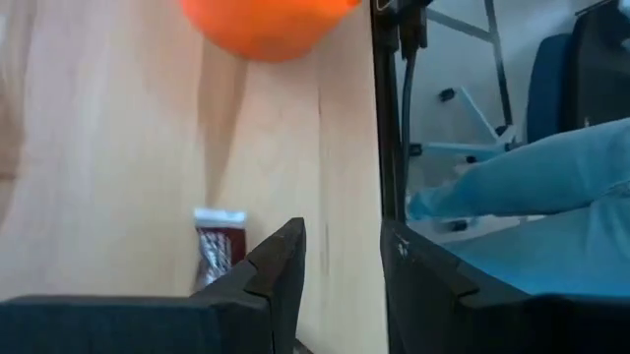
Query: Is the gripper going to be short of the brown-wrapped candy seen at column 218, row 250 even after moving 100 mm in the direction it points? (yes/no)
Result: no
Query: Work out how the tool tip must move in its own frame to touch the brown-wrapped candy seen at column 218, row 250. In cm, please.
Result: left by 6.4 cm; down by 4.0 cm; forward by 5.3 cm
